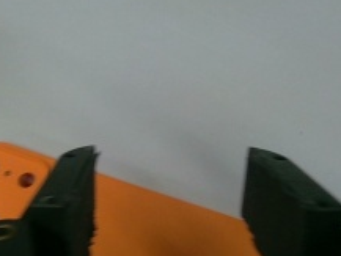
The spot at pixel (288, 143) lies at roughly one hundred seventy-seven millimetres from the camera.
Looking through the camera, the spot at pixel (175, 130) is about one hundred eighty millimetres away.
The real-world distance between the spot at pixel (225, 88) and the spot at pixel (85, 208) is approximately one hundred thirty-two millimetres.
